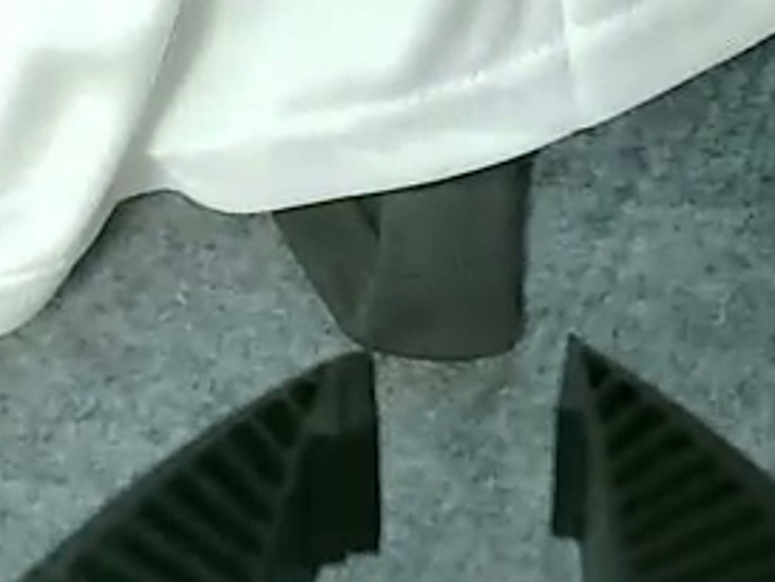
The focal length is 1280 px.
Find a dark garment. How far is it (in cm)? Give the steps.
Position in the image: (413, 273)
Edge pixels: (403, 192), (440, 358)
Size in pixels = √((440 - 403)² + (358 - 192)²) = 170 px
Physical size ≈ 3.3 cm
Depth = focal length · physical size / size in pixels = 1280 · 3.3 / 170 = 24.8 cm
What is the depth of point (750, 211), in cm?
24.7
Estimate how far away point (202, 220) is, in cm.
25.6
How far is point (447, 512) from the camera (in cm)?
25.8
